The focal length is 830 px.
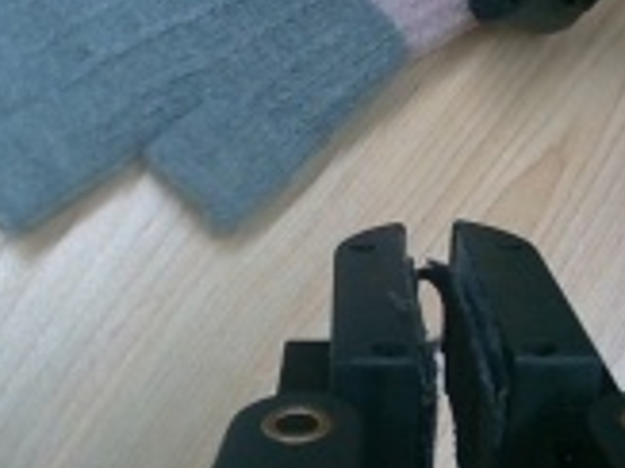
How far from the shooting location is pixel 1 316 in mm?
186

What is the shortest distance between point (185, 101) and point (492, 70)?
79mm

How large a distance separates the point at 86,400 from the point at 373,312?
10.6cm

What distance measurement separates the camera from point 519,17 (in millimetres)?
203

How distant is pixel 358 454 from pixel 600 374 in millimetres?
26

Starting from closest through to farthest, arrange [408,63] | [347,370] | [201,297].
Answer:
[347,370] → [201,297] → [408,63]

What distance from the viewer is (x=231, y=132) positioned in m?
0.197

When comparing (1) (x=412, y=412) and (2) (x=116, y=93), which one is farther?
(2) (x=116, y=93)

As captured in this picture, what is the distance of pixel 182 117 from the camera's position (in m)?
0.198

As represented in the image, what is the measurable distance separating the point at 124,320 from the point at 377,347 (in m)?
0.112

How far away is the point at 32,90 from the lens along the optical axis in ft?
0.656

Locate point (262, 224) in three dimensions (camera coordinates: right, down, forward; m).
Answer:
(-0.011, -0.002, 0.198)

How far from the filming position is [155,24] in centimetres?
20.7

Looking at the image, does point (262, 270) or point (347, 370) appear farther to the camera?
point (262, 270)

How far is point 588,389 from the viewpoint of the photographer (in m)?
0.079

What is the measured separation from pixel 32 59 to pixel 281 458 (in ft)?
0.513

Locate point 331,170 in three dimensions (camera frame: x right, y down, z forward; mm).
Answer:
(5, -15, 204)

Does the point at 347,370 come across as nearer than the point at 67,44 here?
Yes

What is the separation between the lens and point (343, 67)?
20.2 cm

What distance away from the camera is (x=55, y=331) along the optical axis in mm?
186

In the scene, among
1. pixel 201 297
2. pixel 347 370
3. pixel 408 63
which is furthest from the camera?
pixel 408 63

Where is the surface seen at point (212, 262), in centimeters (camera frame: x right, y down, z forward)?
(-2.3, 0.7, 19.4)
